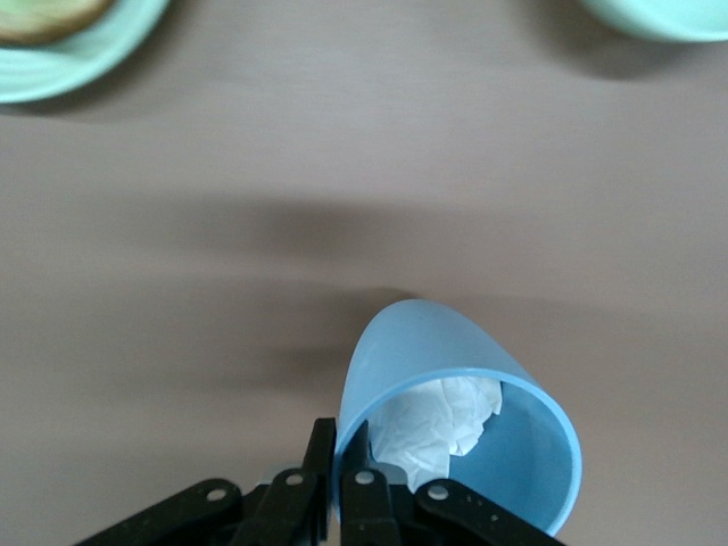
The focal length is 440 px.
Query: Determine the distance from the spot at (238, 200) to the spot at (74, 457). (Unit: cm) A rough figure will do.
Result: Best guess: 20 cm.
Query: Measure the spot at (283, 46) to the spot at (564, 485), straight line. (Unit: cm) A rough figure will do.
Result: About 23 cm apart.
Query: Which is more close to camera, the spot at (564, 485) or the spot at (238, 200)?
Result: Going with the spot at (564, 485).
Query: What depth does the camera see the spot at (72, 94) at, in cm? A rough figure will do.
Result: The depth is 22 cm.
